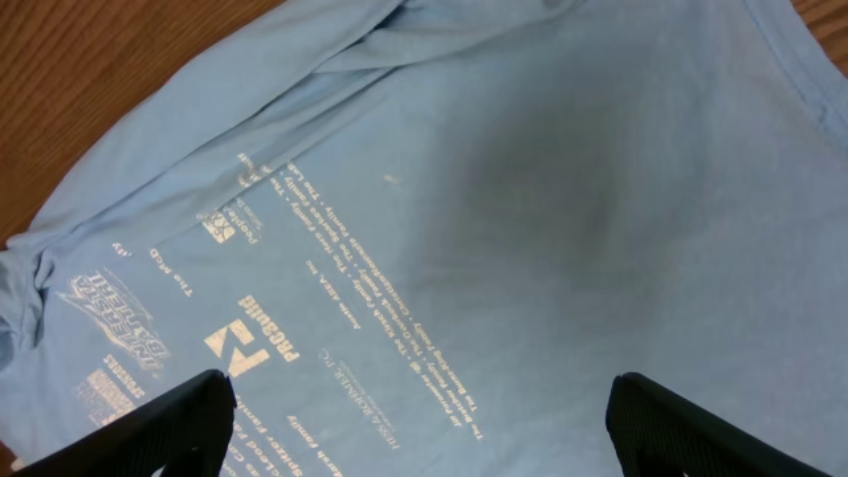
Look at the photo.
Find the left/right offset of the cloth @ 445,207 relative to the tips of the gripper. -> 14 mm right.
What's the remaining forward stroke to the cloth @ 445,207? -> Still 165 mm.
